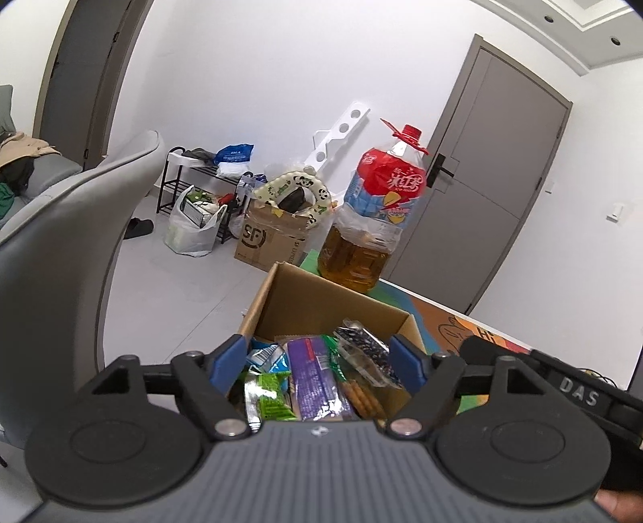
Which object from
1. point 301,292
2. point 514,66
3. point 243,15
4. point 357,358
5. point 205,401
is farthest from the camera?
point 243,15

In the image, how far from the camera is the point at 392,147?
41.5 cm

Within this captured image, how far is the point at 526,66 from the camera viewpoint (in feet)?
4.265

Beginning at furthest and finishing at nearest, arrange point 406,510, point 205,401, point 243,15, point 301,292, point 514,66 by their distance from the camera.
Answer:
point 243,15, point 514,66, point 301,292, point 205,401, point 406,510

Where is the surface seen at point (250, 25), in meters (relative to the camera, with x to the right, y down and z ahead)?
(-0.474, -1.676, 1.517)

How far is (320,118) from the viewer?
1731 mm

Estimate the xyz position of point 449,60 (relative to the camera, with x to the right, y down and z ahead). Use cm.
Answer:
(82.7, -131.9, 143.0)

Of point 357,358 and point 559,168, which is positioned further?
point 559,168

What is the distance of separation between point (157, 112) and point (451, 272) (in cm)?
253.8

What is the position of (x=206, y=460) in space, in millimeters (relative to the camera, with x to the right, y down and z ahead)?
(-22, 38, 47)

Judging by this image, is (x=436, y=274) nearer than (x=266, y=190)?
No

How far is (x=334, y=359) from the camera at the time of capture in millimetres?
247

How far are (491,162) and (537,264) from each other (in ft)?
2.342

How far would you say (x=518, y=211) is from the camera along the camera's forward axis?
1705 mm

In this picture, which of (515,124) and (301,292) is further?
(515,124)

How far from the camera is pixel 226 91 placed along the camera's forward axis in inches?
68.61

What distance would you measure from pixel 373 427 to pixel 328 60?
2029mm

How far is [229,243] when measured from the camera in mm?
1951

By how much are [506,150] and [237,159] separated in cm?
179.2

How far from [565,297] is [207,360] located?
63.98 inches

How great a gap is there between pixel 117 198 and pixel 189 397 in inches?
9.65

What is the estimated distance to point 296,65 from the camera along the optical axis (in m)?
1.609

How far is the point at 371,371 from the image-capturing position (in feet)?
0.742
